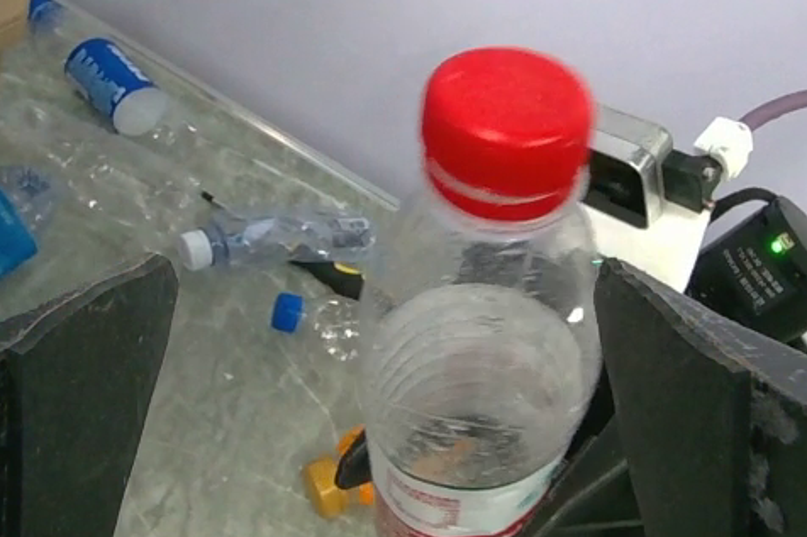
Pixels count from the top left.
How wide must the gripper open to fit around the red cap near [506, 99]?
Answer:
0.030 meters.
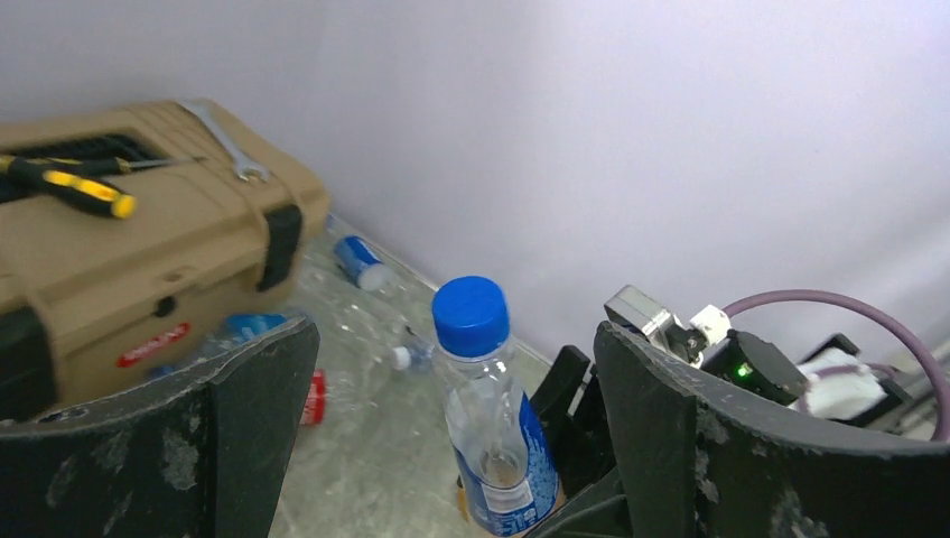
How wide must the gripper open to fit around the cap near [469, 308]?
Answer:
0.029 meters.
